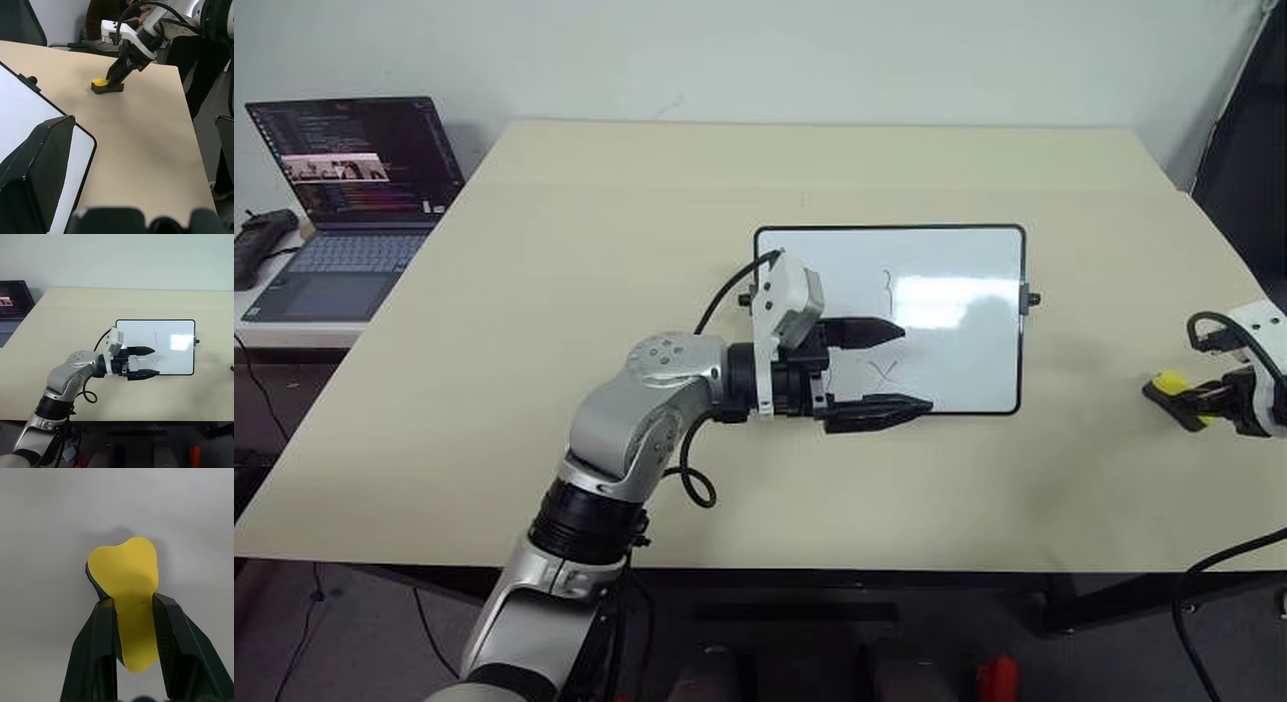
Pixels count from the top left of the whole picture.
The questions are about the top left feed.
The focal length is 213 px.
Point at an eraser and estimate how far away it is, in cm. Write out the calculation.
Position in the image: (100, 83)
Edges: (91, 86), (123, 86)
Size in the image = 123 - 91 = 32 px
Actual size ≈ 6.8 cm
Distance from the camera = focal length · actual size / size in the image = 213 · 6.8 / 32 = 45.3 cm
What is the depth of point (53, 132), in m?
0.077
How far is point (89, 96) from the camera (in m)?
0.431
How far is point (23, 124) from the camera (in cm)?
24.1
